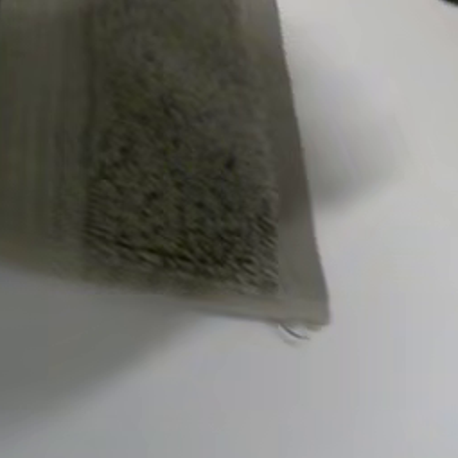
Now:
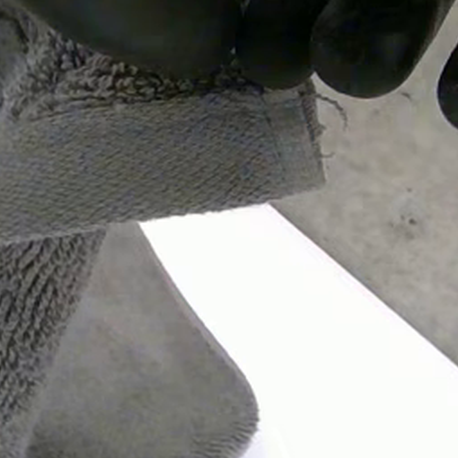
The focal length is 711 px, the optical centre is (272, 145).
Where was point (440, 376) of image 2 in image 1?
out of view
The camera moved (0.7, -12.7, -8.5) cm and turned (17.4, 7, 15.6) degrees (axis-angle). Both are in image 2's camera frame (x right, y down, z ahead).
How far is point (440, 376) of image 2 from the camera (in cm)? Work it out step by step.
Match in image 1: out of view, so can't triangulate
Estimated depth: about 59.9 cm
